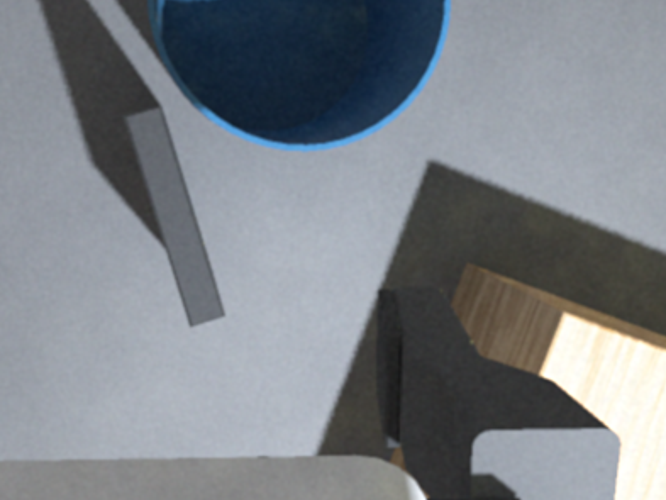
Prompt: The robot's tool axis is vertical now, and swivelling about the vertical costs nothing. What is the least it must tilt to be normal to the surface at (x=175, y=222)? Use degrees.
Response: around 0°

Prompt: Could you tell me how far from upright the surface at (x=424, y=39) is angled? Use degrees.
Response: around 1°

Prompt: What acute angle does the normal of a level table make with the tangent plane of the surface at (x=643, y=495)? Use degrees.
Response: around 90°

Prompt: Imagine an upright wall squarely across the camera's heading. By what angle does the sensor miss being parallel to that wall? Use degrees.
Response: around 75°

